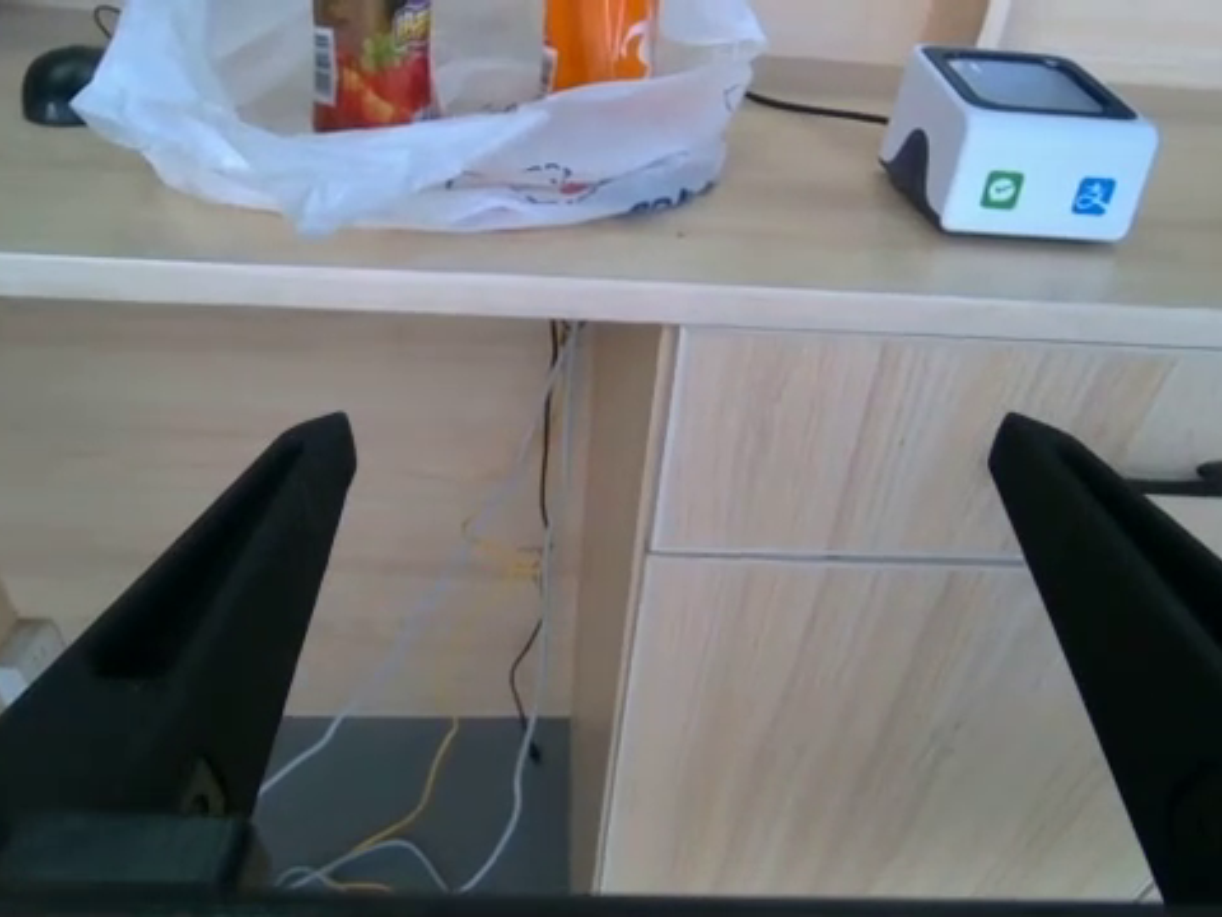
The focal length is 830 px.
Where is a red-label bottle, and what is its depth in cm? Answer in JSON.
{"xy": [370, 59], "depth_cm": 37.8}
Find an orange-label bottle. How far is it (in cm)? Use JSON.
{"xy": [599, 39], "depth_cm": 41.8}
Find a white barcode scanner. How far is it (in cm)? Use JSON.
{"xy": [1017, 146], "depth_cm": 38.4}
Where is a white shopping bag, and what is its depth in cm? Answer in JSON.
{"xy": [441, 141], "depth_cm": 30.6}
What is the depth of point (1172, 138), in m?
0.537
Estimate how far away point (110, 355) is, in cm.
86.3
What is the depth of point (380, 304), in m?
0.356
